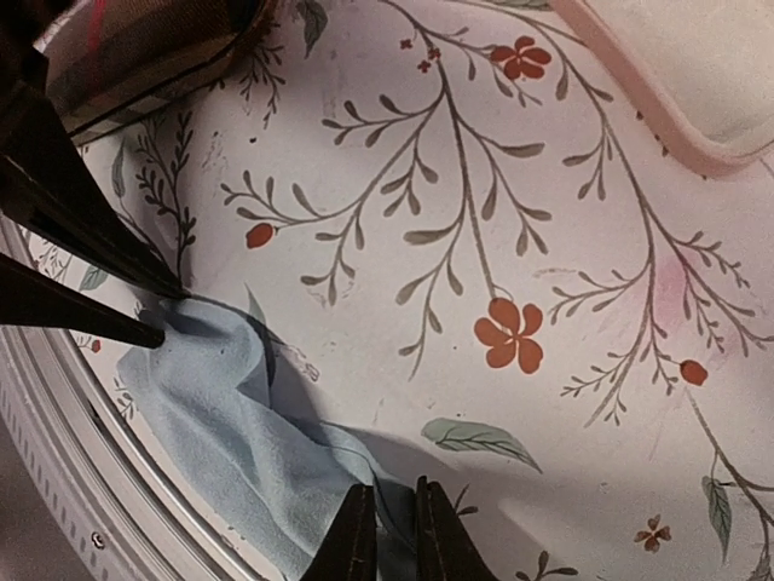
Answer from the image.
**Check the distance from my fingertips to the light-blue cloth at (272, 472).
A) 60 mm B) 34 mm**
B

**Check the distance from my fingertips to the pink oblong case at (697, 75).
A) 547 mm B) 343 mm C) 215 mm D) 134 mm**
D

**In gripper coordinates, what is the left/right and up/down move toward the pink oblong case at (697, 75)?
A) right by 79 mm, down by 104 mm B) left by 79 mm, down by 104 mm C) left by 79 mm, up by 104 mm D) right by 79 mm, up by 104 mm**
D

